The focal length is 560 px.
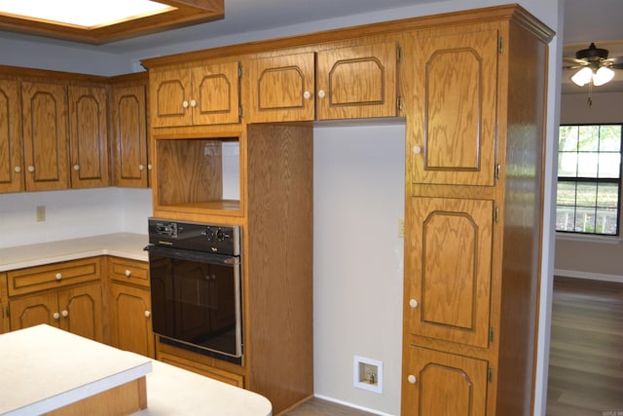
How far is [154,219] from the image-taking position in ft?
11.2

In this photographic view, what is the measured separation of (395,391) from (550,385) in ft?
4.12

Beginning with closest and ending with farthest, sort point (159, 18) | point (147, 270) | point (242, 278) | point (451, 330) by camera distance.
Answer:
point (159, 18) < point (451, 330) < point (242, 278) < point (147, 270)

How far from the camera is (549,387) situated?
383cm

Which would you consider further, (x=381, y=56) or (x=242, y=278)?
(x=242, y=278)

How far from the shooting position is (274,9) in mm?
3166

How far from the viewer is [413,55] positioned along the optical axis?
2.50m

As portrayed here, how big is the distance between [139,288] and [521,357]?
239cm

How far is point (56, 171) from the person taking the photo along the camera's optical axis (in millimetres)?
3922

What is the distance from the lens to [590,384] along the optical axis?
3893mm

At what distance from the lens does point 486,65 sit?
2.32m

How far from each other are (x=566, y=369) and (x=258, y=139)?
2.87m

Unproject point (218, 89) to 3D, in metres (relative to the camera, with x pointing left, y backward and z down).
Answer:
(0.52, -3.16, -0.67)

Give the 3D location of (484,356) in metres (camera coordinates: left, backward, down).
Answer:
(-0.75, -2.45, 0.64)

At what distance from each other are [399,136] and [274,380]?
62.6 inches

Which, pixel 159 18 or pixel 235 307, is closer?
pixel 159 18

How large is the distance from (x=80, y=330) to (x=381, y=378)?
203cm

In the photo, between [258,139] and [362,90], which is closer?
[362,90]

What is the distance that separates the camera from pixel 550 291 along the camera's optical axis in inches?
115

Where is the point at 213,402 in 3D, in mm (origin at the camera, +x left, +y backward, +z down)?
(261, -1499, 519)

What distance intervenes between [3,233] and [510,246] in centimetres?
340

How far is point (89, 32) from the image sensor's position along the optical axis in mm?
1281

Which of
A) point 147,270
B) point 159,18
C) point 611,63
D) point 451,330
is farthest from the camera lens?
point 611,63
